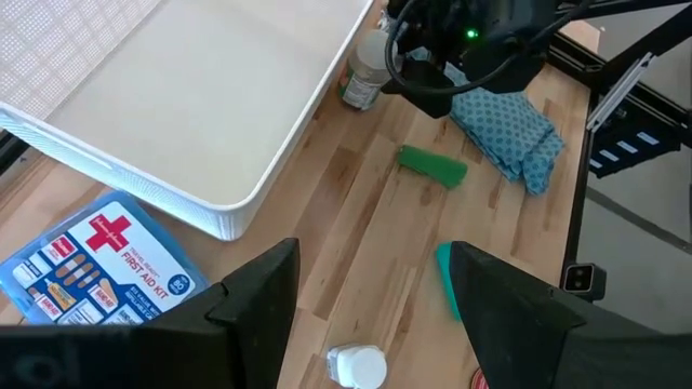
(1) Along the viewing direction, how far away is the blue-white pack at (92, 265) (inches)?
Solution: Roughly 13.5 in.
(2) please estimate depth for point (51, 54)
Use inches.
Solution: Roughly 14.8 in.
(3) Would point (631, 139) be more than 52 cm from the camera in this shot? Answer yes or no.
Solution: Yes.
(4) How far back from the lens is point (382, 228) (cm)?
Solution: Roughly 49.1 cm.
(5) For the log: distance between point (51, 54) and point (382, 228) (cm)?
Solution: Roughly 43.5 cm.
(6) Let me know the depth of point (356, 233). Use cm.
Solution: Roughly 47.7 cm.
